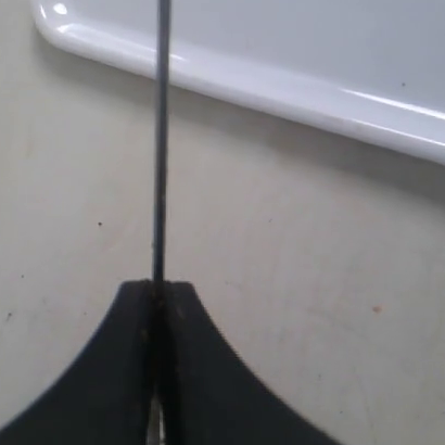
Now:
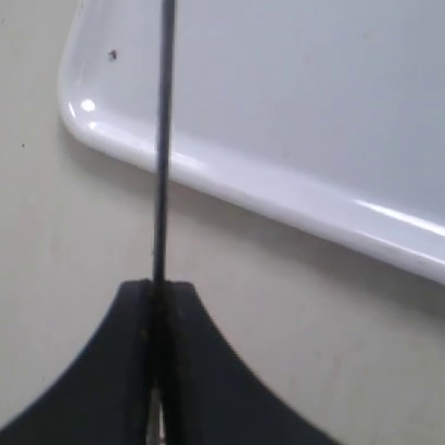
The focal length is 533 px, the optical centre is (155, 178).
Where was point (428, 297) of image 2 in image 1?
[368, 162]
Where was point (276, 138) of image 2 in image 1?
[238, 30]
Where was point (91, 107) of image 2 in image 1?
[64, 11]
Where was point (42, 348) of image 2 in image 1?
[20, 243]
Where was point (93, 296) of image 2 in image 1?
[68, 191]
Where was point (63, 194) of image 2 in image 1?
[37, 98]
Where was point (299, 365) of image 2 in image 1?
[255, 233]
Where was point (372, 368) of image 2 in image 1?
[319, 228]
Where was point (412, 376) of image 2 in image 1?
[354, 231]
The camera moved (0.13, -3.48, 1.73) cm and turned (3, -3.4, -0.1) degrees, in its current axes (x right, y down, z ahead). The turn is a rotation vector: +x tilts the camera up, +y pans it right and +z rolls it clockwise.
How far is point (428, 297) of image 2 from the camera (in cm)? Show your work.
In image 1: (368, 162)
Lens distortion: small
Without the rotation = (368, 162) rotated by (-3, 3.4, 0.1) degrees = (406, 190)
Parallax in y = 190 - 297 = -107 px
Pixels from centre = 190 - 178 = 12 px
Depth = (focal length × move down - pixels from centre × move ahead) / parallax = (533 × (-3.48) - 12 × 1.73) / (-107) = (-1854.84 - 20.76) / (-107) = -1875.6 / (-107) = 17.5 cm
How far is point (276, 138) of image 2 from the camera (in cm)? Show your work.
In image 1: (238, 30)
Lens distortion: small
Without the rotation = (238, 30) rotated by (-3, 3.4, 0.1) degrees = (270, 58)
Parallax in y = 58 - 138 = -80 px
Pixels from centre = 58 - 178 = -120 px
Depth = (focal length × move down - pixels from centre × move ahead) / parallax = (533 × (-3.48) - (-120) × 1.73) / (-80) = (-1854.84 - (-207.6)) / (-80) = -1647.24 / (-80) = 20.6 cm
